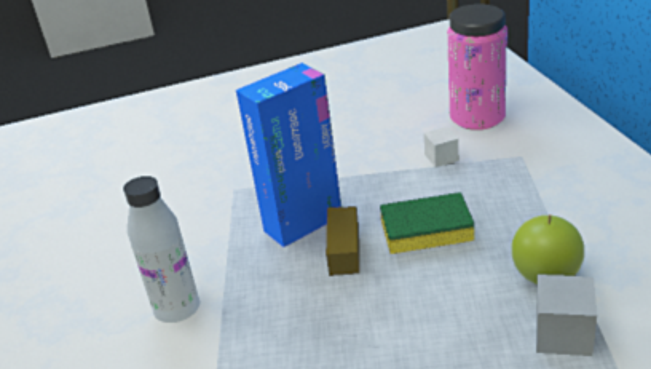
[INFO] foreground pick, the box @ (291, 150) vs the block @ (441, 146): box
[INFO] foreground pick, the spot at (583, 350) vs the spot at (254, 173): spot at (583, 350)
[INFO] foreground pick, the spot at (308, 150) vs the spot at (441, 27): spot at (308, 150)
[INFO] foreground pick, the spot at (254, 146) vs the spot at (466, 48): spot at (254, 146)
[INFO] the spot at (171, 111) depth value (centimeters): 112.5
